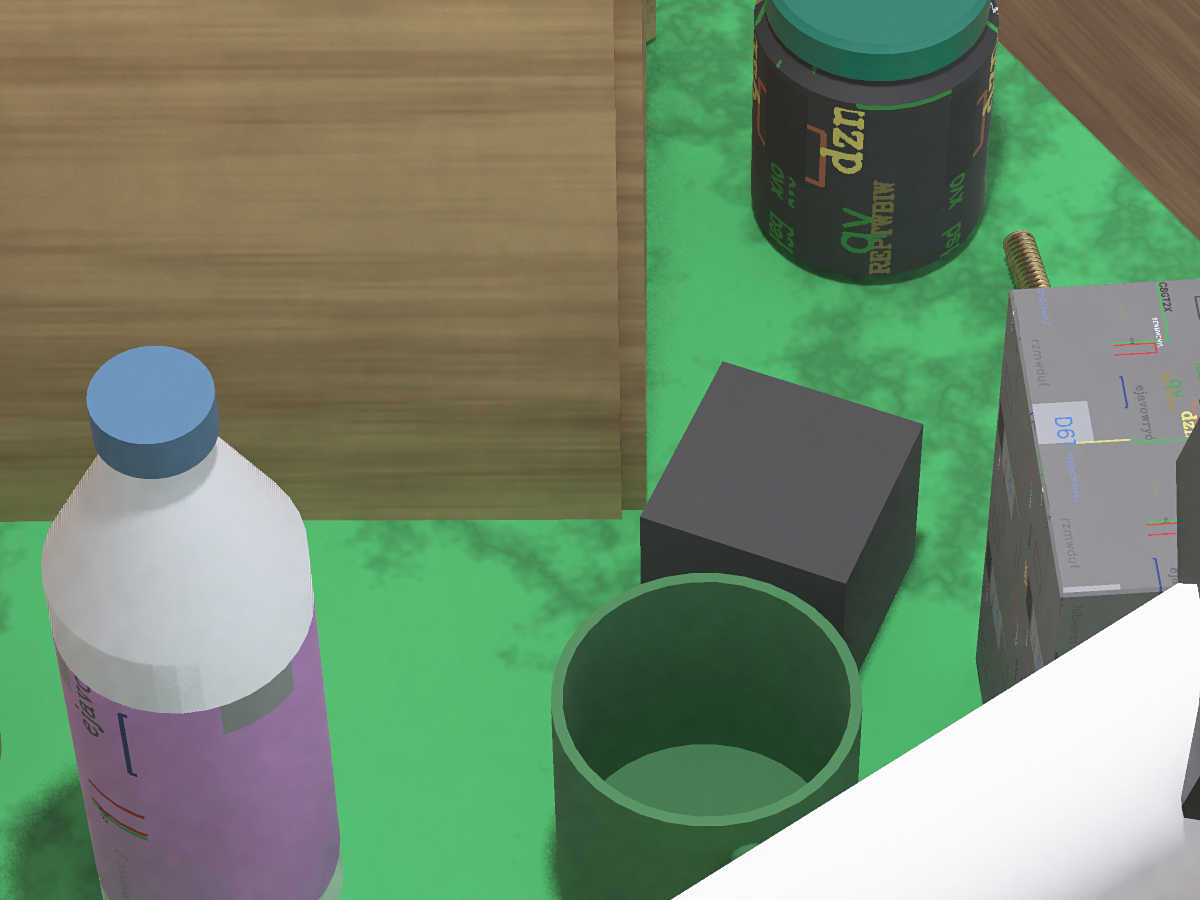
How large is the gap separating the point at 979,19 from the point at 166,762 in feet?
1.110

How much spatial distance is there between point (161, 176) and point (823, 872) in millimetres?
543

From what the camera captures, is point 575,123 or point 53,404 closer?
point 575,123

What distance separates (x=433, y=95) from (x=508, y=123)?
0.022 metres

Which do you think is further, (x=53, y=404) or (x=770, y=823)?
(x=53, y=404)

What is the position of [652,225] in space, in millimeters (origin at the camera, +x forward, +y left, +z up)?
(1310, -16, 68)

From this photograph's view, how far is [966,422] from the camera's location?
4.133 ft

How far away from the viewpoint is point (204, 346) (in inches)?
46.47

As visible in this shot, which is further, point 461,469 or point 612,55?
point 461,469

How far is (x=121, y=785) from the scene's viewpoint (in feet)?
3.546

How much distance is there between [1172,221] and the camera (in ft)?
4.293

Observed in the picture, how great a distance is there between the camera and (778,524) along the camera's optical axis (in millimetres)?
1161

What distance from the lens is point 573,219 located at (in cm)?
113.9

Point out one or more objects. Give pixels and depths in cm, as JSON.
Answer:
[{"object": "block", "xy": [791, 499], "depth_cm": 116.7}]

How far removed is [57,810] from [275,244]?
0.168 meters

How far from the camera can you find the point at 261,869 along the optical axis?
1109 millimetres

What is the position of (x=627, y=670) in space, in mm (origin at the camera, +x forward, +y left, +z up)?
(1147, -7, -59)

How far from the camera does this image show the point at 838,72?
1228mm
